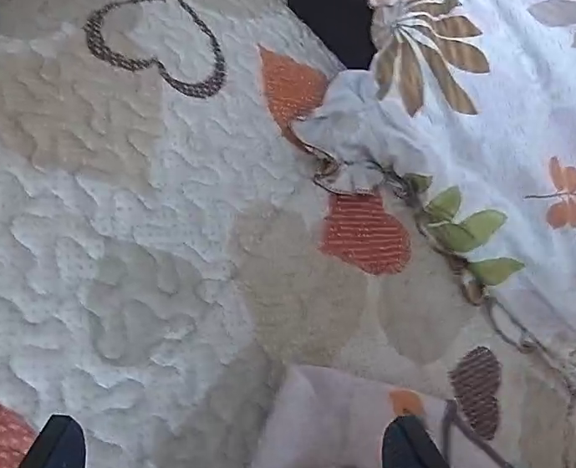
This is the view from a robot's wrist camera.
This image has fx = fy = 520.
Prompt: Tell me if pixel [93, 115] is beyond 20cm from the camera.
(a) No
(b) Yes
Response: b

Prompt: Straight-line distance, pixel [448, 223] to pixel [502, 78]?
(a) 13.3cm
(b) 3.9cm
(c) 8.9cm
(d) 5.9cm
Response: a

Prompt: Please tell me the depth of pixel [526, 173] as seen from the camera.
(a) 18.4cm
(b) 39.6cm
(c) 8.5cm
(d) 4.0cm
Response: b

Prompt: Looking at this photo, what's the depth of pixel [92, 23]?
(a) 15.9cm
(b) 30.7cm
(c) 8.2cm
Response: b

